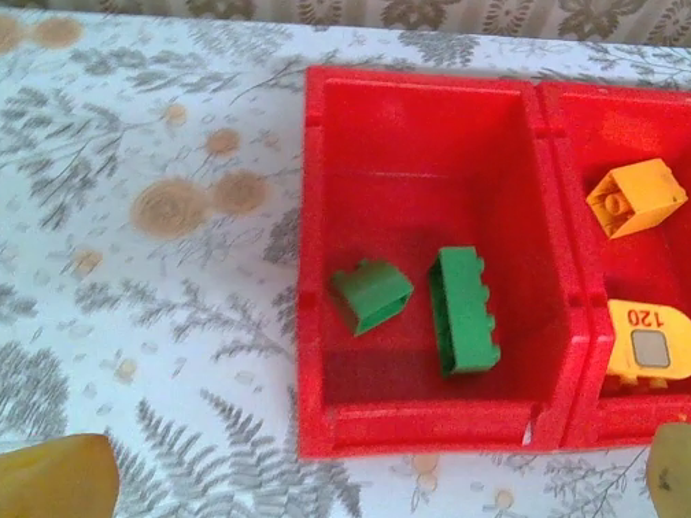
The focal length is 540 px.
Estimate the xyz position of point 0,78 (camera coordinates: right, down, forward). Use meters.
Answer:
(-0.217, -0.114, 0.345)

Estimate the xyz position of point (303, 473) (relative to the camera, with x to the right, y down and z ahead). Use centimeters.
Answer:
(-2.0, 10.4, 25.8)

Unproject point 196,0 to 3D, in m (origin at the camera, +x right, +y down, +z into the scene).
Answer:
(-0.106, -0.184, 0.384)

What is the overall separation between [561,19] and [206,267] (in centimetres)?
32.9

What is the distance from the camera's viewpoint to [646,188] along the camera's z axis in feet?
1.003

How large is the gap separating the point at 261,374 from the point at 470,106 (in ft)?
0.580

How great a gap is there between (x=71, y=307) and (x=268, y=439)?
0.408 ft

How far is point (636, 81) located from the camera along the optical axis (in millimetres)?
392

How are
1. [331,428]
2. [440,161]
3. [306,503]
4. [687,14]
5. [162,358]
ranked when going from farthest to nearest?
1. [687,14]
2. [440,161]
3. [162,358]
4. [306,503]
5. [331,428]

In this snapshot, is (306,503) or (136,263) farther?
(136,263)

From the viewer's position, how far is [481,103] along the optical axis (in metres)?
0.275

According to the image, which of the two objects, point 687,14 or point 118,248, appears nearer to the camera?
point 118,248

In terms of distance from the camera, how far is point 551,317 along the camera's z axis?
23.2 cm

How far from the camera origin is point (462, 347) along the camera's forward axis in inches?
10.06

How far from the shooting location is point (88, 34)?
0.366 metres

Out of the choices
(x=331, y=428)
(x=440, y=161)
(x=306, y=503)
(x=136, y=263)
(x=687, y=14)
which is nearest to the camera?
(x=331, y=428)

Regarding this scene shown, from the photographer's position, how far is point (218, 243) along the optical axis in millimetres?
307

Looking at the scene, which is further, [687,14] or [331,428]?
[687,14]

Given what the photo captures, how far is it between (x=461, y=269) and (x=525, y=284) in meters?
0.033

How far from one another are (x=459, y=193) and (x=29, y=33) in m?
0.303

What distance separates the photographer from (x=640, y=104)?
0.908 ft

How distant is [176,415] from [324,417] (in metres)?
0.086

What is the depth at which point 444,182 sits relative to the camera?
0.332 m
